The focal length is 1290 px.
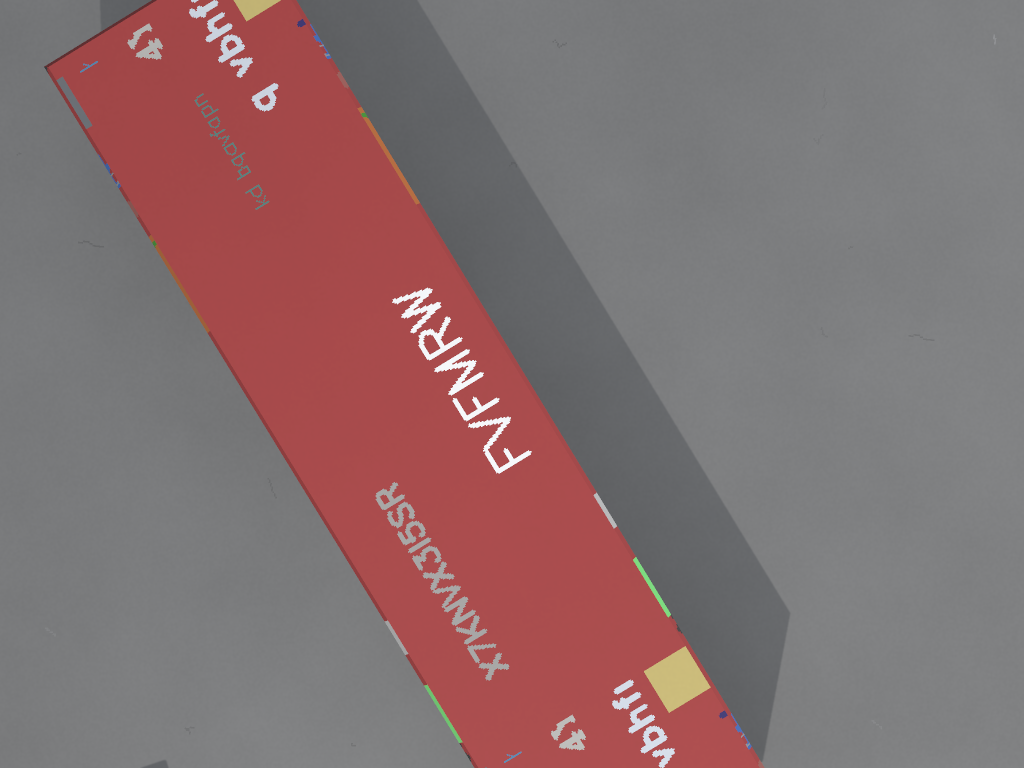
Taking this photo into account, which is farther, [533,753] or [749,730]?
[749,730]

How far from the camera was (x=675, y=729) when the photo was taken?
24.3 centimetres

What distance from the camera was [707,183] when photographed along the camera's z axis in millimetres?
278

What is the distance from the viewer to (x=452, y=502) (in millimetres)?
243

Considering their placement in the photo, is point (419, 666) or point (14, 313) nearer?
point (419, 666)

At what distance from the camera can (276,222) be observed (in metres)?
0.242

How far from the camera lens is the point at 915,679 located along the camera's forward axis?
280 mm

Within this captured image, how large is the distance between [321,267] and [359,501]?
44 mm

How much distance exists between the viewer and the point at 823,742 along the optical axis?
280mm

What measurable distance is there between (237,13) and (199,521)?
4.22 inches

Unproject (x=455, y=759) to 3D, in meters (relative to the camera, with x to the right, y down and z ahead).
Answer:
(-0.012, 0.081, 0.280)

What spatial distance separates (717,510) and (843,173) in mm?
77

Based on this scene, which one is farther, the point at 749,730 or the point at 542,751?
the point at 749,730

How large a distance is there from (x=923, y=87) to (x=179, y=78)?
0.155 metres

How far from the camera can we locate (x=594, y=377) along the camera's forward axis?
10.96 inches

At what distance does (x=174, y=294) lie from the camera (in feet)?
0.913

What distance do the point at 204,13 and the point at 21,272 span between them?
7.6 centimetres

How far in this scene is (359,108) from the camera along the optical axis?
0.242 metres

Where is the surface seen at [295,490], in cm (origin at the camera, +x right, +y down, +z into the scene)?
(-4.7, 2.3, 27.9)

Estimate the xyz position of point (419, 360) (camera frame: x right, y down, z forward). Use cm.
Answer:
(-1.7, -0.4, 24.2)
